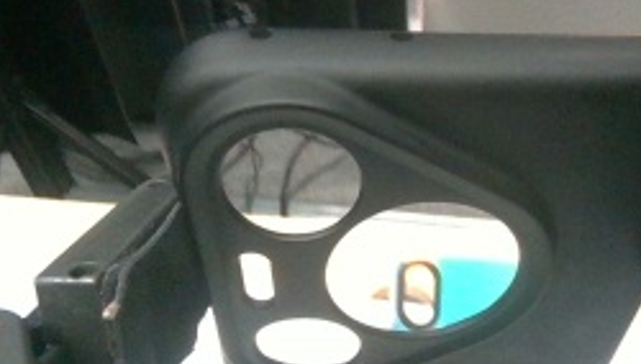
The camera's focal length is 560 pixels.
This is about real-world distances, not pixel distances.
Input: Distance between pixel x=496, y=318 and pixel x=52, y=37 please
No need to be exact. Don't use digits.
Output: one hundred fifty-five centimetres
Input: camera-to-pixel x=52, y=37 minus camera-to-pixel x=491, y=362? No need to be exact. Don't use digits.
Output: one hundred thirty-four centimetres
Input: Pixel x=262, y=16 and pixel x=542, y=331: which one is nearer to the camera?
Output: pixel x=542, y=331
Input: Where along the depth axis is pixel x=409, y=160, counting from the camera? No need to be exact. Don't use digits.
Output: seven centimetres
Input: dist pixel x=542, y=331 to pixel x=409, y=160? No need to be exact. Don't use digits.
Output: four centimetres
